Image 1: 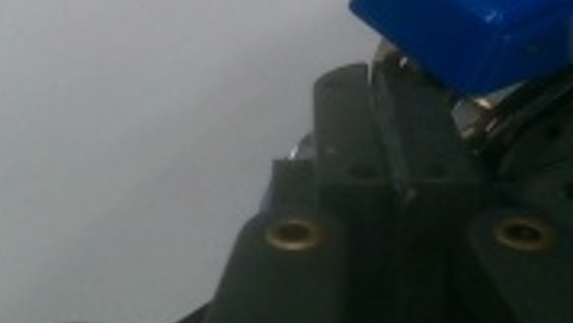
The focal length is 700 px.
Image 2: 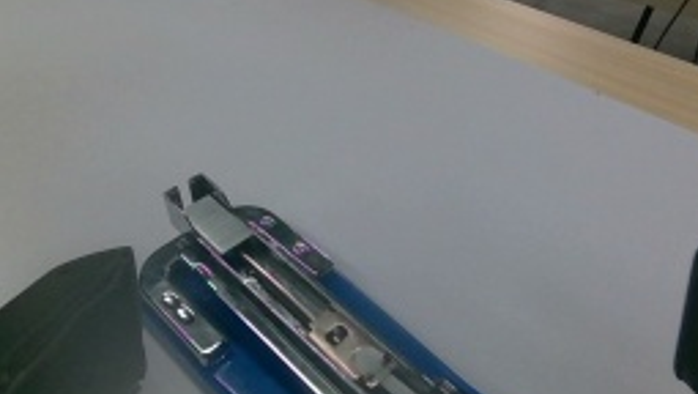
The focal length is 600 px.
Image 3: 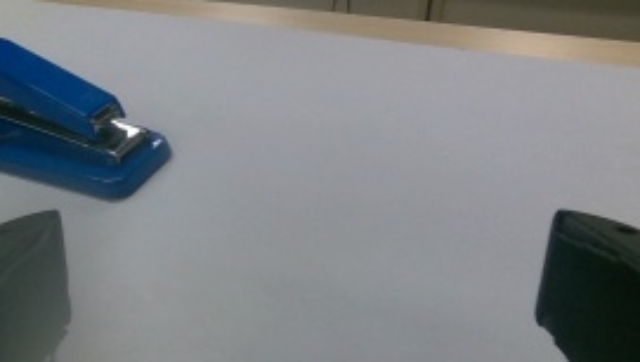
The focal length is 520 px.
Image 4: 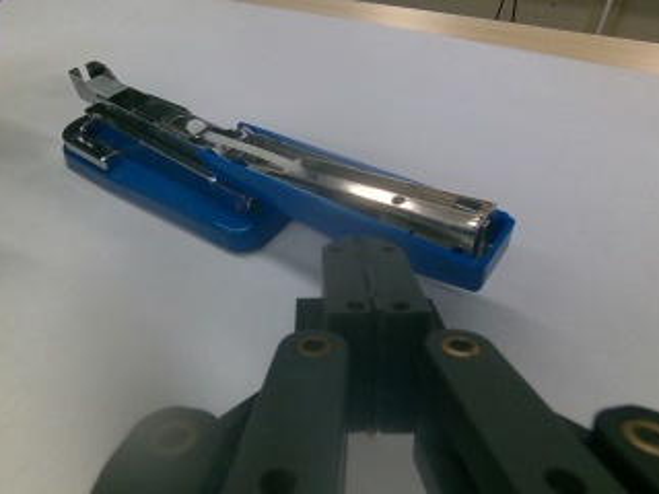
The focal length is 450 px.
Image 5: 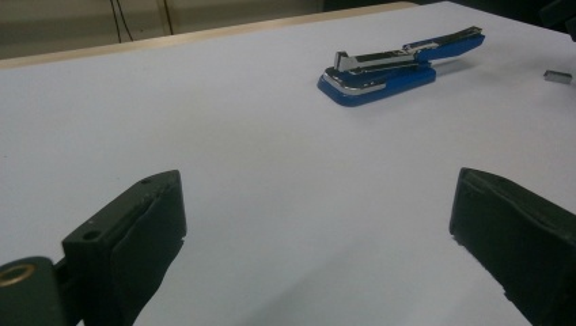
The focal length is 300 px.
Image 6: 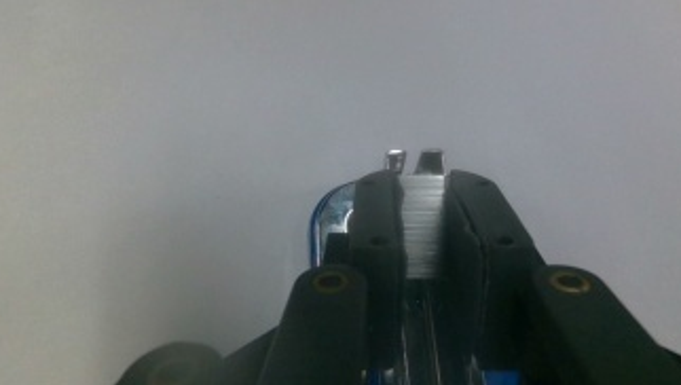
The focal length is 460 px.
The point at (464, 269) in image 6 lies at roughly 0.081 m from the camera.
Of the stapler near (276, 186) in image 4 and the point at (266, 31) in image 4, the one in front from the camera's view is the stapler near (276, 186) in image 4.
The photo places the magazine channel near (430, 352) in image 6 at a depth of 0.090 m.
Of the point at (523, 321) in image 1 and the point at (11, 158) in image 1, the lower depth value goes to the point at (523, 321) in image 1.
